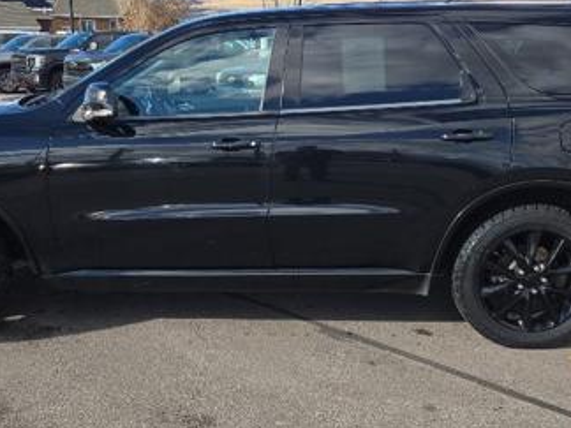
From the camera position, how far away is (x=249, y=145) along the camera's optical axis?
3963mm

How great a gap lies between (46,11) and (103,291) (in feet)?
264

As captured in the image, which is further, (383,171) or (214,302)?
(214,302)

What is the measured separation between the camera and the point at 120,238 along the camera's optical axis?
4.08 meters

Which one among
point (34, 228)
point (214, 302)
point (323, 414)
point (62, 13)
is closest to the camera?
point (323, 414)

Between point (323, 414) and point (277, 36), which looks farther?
point (277, 36)

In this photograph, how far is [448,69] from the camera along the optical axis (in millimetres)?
4047

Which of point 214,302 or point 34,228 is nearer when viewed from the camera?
point 34,228

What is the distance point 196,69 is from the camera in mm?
4114

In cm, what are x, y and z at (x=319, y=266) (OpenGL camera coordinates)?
(18, -28, -414)

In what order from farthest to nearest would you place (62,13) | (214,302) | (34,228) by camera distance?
1. (62,13)
2. (214,302)
3. (34,228)

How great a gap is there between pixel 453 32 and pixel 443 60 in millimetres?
166

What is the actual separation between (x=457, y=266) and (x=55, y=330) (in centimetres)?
228

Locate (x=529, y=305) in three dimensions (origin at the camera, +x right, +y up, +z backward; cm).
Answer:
(132, -49, -421)

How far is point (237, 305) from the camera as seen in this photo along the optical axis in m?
4.83

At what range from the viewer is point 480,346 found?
13.9ft

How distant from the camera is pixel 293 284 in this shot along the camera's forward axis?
4175 millimetres

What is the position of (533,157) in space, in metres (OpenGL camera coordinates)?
(1.26, 0.29, -3.96)

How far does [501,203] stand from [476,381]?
950 millimetres

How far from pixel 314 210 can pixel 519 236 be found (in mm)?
1117

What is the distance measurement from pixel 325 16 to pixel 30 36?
23.4 m

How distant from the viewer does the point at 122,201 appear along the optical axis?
4.03 meters

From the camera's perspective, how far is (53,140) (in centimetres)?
401
